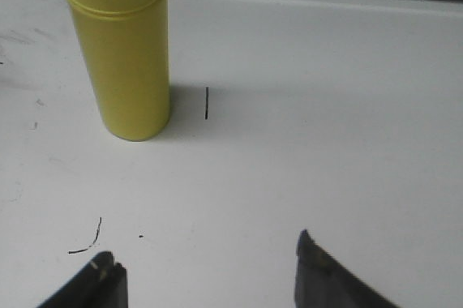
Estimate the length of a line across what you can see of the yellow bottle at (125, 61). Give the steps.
True span ≈ 5.7 cm
Edge pixels: (86, 62), (167, 60)
Span in pixels = √((167 − 86)² + (62 − 60)²) = 81 px
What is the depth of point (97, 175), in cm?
34.3
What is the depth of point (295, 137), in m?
0.37
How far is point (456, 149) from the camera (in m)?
0.38
